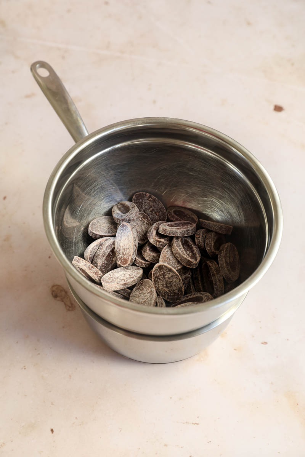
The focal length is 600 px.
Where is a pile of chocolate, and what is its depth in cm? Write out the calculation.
Pixel: (158, 255)
Endpoints: (89, 245), (238, 266)
Size in the image = sqrt((238 - 89)^2 + (266 - 245)^2) = 150 px
True size: about 12.2 cm
Depth = focal length * true size / size in the image = 600 * 12.2 / 150 = 48.8 cm
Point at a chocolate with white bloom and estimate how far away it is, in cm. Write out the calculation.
Pixel: (126, 244)
Endpoints: (126, 222), (126, 266)
Size in the image = 266 - 222 = 44 px
True size: about 3.5 cm
Depth = focal length * true size / size in the image = 600 * 3.5 / 44 = 47.7 cm
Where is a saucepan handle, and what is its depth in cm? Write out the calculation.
Pixel: (60, 99)
Endpoints: (36, 62), (82, 137)
Size in the image = sqrt((82 - 36)^2 + (137 - 62)^2) = 88 px
True size: about 7.0 cm
Depth = focal length * true size / size in the image = 600 * 7.0 / 88 = 47.7 cm
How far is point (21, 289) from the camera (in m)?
0.507
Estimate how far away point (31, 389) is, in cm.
46.5
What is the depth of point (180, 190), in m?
0.520
